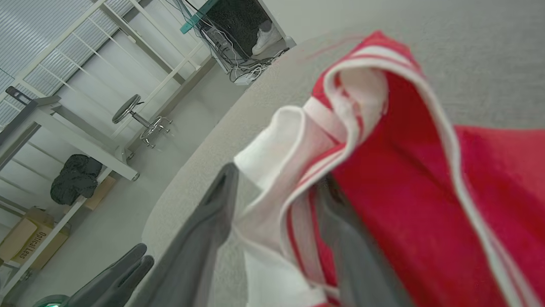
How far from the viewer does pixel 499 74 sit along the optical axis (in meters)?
0.176

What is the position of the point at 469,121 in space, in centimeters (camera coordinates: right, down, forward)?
(13.4, -2.2, 16.4)

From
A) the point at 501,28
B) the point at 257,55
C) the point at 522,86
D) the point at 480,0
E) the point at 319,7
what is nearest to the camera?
the point at 522,86

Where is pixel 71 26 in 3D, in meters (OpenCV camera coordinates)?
(-1.651, -1.043, 2.037)

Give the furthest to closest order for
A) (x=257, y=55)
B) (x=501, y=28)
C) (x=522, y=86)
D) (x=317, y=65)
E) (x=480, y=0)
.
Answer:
(x=257, y=55)
(x=317, y=65)
(x=480, y=0)
(x=501, y=28)
(x=522, y=86)

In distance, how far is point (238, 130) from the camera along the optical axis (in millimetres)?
382

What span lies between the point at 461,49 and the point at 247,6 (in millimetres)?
1833

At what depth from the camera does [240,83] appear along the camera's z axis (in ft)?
6.668

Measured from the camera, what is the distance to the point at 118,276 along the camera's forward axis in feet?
0.665

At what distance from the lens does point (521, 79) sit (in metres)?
0.162

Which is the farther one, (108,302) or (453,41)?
(453,41)

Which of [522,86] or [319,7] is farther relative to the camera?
[319,7]

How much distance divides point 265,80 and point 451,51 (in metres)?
0.319

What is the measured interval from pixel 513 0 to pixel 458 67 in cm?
12.0

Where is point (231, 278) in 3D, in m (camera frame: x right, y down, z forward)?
(-0.034, 0.101, 0.201)

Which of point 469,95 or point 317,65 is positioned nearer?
point 469,95

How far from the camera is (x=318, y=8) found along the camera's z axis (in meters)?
0.784

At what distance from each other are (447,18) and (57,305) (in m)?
0.478

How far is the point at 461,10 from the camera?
0.904ft

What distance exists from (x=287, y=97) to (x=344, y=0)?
1.696 ft

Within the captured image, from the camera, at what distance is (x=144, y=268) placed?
201mm

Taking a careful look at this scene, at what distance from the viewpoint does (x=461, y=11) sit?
27.4 cm

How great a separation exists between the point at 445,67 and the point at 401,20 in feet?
0.534
